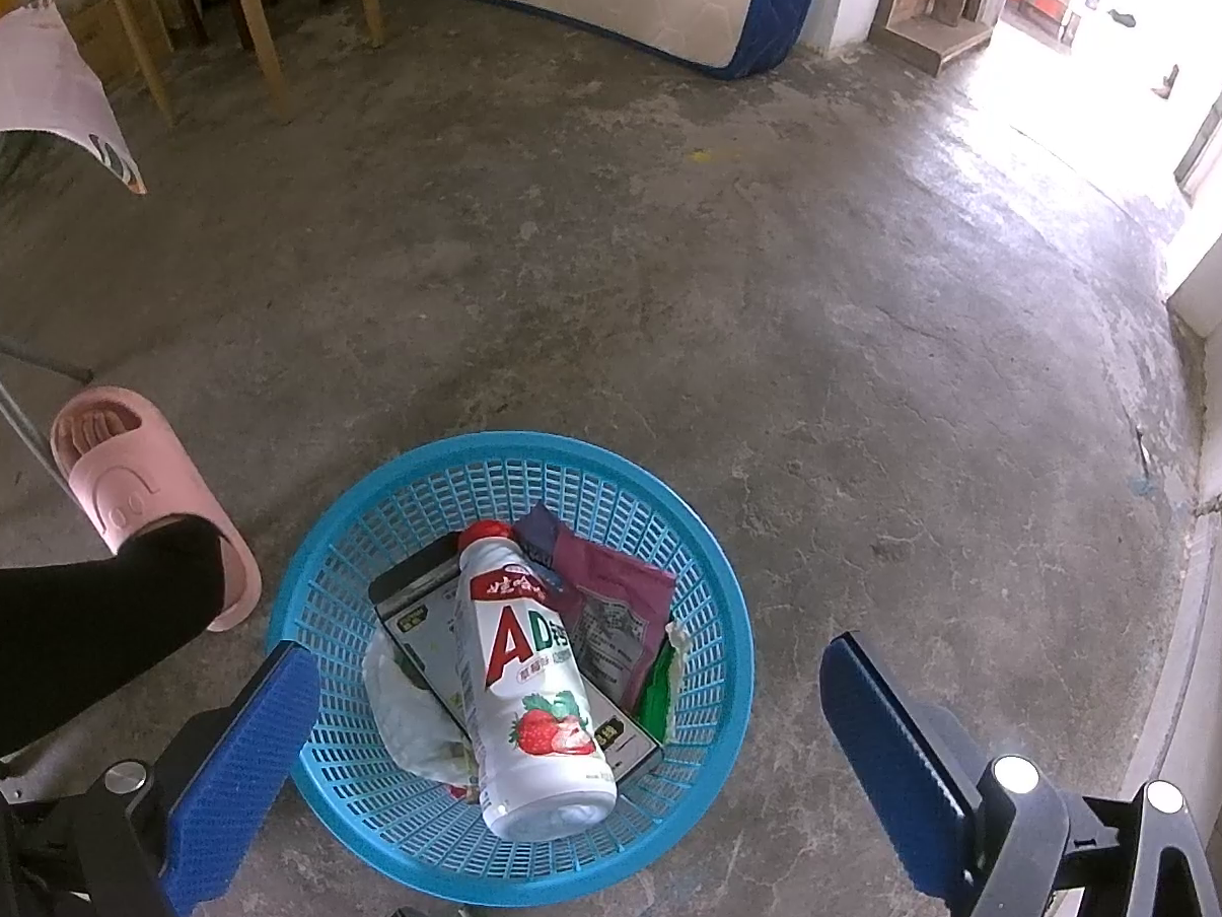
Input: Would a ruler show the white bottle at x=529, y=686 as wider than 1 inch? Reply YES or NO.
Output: YES.
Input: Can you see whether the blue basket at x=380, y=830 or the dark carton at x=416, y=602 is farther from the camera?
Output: The dark carton.
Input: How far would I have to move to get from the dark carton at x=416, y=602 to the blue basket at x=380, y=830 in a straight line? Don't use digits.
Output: Six inches.
